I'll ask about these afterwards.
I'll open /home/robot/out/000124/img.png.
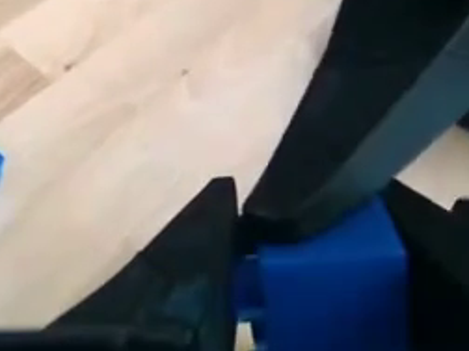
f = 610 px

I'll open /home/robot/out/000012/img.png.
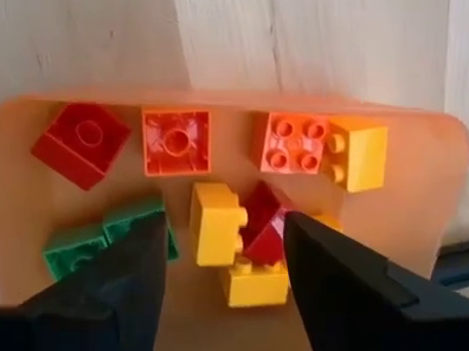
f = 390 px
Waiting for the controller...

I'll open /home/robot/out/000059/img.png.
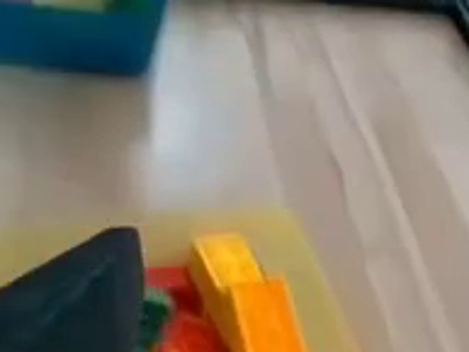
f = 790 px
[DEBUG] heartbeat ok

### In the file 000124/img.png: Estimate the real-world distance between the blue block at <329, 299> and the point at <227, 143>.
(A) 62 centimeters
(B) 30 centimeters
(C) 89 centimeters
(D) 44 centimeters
(B) 30 centimeters

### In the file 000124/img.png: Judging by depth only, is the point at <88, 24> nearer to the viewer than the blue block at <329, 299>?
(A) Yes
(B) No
(B) No

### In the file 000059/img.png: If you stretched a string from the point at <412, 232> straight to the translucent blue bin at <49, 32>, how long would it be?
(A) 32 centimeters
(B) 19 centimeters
(A) 32 centimeters

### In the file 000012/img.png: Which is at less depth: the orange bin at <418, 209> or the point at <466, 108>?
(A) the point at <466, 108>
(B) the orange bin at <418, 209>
(B) the orange bin at <418, 209>

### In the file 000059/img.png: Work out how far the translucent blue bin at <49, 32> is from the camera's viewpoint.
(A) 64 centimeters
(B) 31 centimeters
(A) 64 centimeters

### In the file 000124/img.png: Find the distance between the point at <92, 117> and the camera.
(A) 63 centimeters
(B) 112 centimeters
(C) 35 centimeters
(C) 35 centimeters

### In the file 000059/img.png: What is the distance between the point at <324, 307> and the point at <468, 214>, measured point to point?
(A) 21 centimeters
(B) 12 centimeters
(A) 21 centimeters

